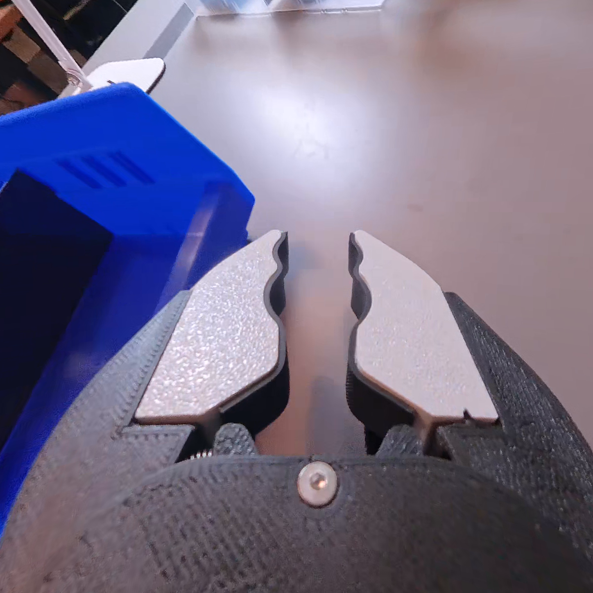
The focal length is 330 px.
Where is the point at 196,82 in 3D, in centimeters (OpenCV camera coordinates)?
(-10.1, -21.9, 31.9)

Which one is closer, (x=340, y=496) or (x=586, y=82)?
(x=340, y=496)

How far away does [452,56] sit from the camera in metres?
0.192

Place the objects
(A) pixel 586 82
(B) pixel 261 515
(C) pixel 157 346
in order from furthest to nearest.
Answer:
(A) pixel 586 82
(C) pixel 157 346
(B) pixel 261 515

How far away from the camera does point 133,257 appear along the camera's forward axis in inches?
9.86

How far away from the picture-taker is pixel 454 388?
2.71 inches

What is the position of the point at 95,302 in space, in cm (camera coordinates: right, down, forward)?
(-14.2, 0.2, 25.0)

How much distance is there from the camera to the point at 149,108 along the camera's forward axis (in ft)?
0.443

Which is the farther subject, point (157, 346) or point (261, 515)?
point (157, 346)

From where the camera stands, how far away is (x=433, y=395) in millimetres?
68

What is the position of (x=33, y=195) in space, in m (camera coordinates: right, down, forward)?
(-0.164, -0.065, 0.214)

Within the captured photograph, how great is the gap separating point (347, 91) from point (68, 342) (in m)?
0.265

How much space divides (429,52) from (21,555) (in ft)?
0.925

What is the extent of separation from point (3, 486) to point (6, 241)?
0.465 feet

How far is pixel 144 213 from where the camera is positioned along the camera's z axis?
221 millimetres

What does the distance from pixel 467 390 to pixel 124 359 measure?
0.074 metres

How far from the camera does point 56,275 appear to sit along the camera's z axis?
0.238 metres

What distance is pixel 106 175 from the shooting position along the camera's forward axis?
191mm

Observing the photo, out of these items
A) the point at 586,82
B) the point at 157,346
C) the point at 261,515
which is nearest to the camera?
the point at 261,515

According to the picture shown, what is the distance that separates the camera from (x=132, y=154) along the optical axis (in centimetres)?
16.7

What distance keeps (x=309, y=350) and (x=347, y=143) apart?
0.445 feet

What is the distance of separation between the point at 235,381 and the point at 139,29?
580 millimetres

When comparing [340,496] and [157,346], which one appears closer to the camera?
[340,496]
